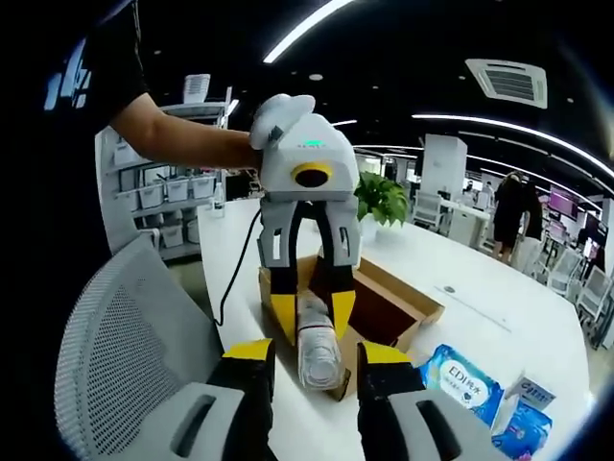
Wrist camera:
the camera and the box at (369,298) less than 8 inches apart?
Nope.

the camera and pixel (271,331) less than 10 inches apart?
Nope.

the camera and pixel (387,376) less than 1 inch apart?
Nope.

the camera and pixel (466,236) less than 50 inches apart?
Nope.

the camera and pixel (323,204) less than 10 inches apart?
Yep.

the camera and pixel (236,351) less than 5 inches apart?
Yep.

